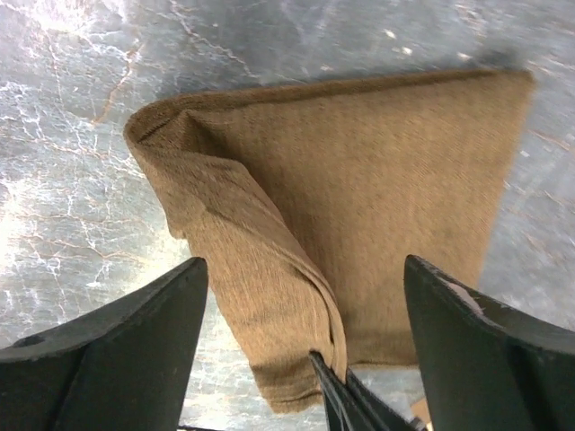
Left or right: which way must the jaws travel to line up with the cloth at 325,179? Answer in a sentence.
In the photo, the cloth at 325,179 is found to the right of the gripper.

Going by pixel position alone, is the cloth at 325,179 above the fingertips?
Yes.

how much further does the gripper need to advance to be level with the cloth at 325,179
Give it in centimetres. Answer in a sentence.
For the fingertips to be even with the cloth at 325,179, the arm must advance 5.3 cm.

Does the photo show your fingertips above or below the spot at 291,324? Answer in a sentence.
In the photo, the fingertips are above the spot at 291,324.

